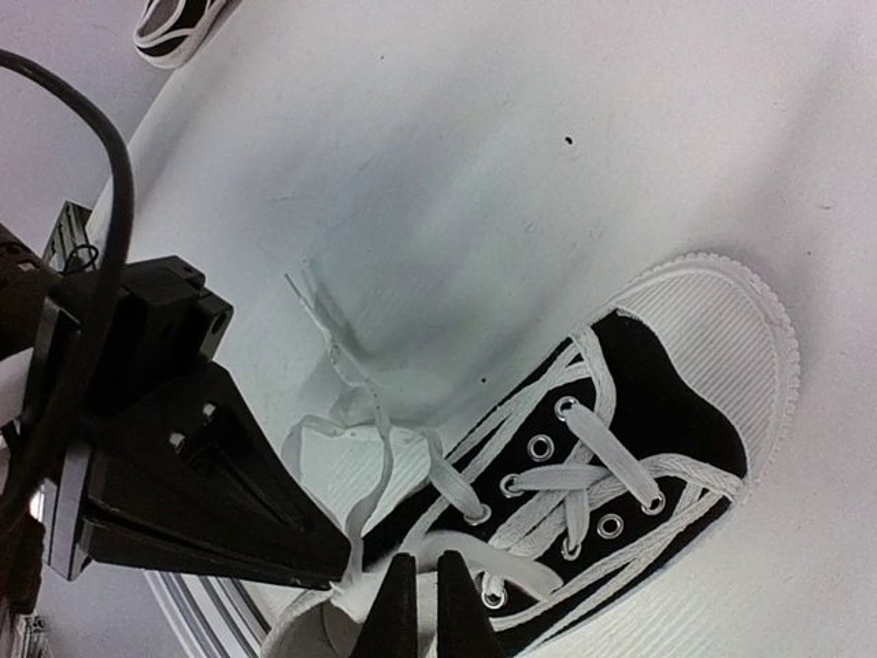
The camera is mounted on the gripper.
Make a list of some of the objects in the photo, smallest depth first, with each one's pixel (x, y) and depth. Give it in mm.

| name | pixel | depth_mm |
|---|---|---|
| black and white sneaker | [661, 414] | 140 |
| black and white sneaker | [167, 33] | 380 |

